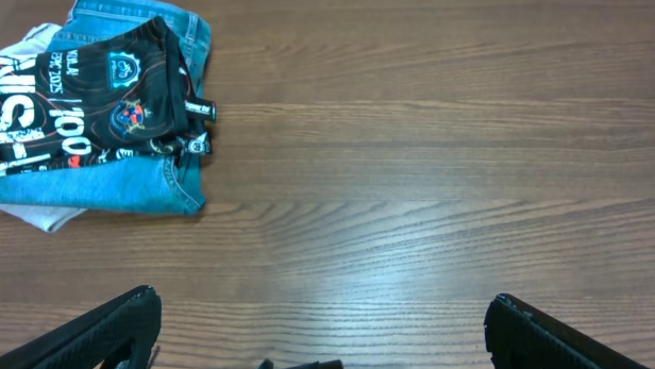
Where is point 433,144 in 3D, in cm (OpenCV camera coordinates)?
(14.6, -5.6, 47.7)

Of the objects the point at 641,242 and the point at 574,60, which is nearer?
the point at 641,242

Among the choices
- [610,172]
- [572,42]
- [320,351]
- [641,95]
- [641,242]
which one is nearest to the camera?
[320,351]

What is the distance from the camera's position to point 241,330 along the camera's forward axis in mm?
371

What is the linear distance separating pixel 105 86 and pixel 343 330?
0.396m

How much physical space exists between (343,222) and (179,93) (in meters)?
0.259

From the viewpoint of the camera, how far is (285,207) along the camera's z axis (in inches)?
17.12

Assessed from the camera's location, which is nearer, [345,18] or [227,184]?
[227,184]

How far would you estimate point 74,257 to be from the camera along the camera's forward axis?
16.02 inches

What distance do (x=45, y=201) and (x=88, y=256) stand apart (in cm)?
8.1

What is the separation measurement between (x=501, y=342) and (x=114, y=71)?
1.593ft

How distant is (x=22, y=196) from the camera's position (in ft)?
1.203

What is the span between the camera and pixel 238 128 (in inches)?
19.32

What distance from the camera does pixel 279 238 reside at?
0.417m

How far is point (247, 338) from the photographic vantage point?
367 millimetres

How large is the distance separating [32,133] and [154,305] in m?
0.398

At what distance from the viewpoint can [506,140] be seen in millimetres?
478

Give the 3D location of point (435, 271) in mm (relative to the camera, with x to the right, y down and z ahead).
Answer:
(124, 100, 398)

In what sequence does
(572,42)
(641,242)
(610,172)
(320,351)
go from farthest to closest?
(572,42), (610,172), (641,242), (320,351)

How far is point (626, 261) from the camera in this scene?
40.1cm

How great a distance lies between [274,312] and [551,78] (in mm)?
527

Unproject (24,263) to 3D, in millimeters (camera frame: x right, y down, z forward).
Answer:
(-359, 93, 404)

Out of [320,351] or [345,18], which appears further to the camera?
[345,18]
